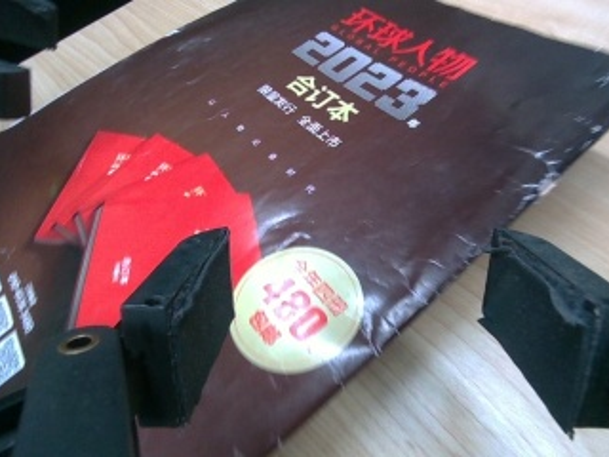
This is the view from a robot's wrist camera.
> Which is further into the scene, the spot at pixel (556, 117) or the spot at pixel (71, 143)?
The spot at pixel (71, 143)
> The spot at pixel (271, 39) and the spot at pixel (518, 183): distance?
0.15 m
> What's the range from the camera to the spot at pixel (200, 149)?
0.19 m
